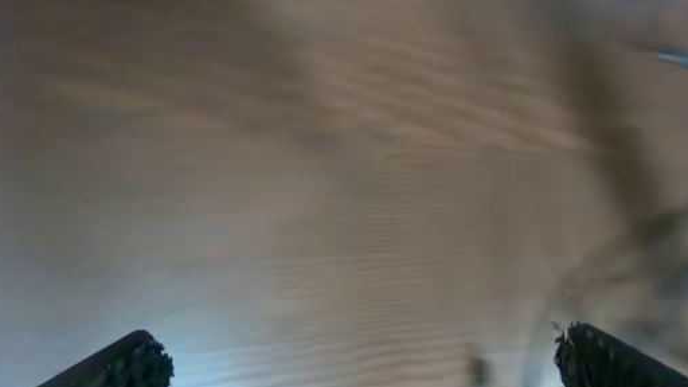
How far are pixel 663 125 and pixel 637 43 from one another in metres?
0.108

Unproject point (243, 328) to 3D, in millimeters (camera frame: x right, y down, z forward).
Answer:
(-57, 78, 252)

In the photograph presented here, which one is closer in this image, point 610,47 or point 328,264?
point 328,264

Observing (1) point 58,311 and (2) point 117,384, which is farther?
(1) point 58,311

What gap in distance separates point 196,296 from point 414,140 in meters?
0.182

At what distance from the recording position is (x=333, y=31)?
0.290 metres

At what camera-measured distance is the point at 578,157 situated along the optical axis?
428 millimetres

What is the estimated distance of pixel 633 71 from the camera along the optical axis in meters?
0.489

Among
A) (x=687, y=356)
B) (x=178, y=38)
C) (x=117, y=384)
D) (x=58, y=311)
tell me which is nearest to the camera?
(x=117, y=384)

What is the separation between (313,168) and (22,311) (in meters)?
0.164

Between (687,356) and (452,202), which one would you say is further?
(687,356)

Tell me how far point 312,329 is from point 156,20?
0.648 ft

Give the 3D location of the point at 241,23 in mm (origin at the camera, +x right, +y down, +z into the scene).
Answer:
(-60, -99, 258)

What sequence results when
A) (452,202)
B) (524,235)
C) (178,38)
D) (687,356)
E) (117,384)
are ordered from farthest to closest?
(687,356)
(524,235)
(452,202)
(178,38)
(117,384)

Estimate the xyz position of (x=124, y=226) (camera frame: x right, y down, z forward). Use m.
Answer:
(-0.110, 0.017, 0.223)

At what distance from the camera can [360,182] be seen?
296 millimetres

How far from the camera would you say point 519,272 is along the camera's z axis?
37.6 centimetres

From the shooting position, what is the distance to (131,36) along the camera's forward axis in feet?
0.748

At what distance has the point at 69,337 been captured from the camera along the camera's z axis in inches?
8.23

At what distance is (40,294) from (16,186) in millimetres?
51

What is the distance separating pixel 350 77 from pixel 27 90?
0.581 ft

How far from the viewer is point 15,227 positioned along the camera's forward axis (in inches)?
7.90

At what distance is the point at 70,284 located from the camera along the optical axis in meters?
0.210
